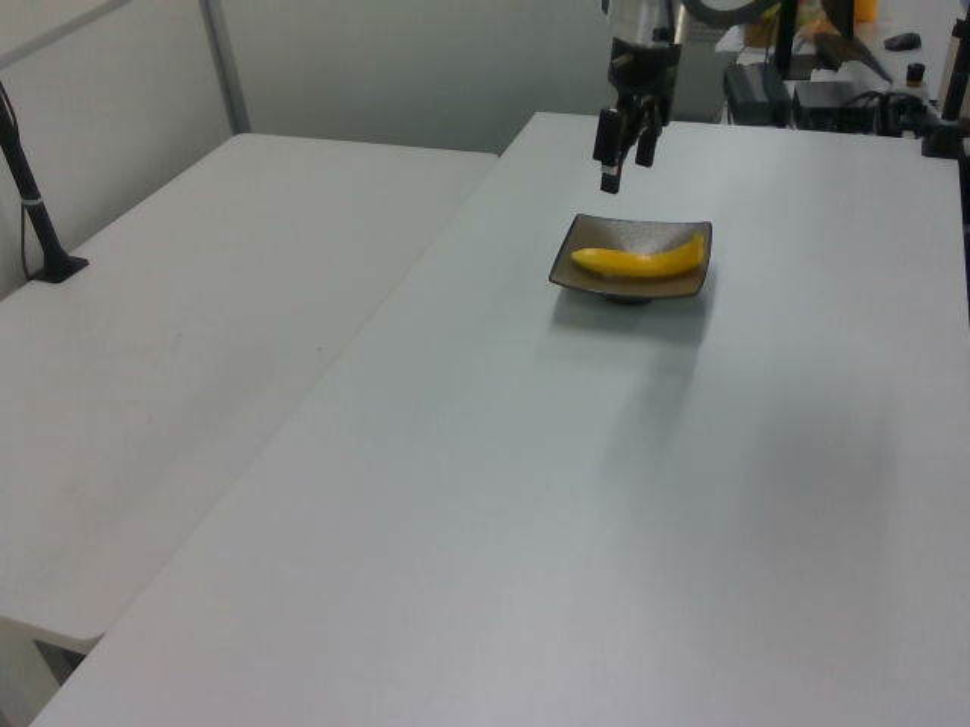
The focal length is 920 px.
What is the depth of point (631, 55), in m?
1.011
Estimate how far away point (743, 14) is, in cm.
85.1
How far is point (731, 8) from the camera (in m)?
0.845
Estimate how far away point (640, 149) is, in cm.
113.6
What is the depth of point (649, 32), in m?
0.968
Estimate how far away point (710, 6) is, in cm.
85.0
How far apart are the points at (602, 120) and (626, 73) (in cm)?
5.6
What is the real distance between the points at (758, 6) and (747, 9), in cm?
0.9
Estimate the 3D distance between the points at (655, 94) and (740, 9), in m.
0.179
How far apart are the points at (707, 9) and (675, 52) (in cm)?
15.0
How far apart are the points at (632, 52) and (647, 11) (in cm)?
6.0
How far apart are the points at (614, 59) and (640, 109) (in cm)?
6.3
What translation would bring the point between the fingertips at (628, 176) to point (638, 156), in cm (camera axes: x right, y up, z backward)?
1.7, 3.0, -2.8
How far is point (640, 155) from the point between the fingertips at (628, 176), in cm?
4.5
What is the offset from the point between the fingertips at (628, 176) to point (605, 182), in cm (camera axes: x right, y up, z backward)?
-3.3, -1.6, 4.3
